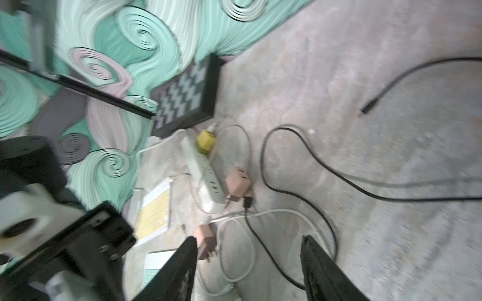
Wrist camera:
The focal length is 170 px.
| side shift to align with the white power strip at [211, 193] | Left by 65 mm. |
| fingers to the white power strip forward along the approach axis | 186 mm. |
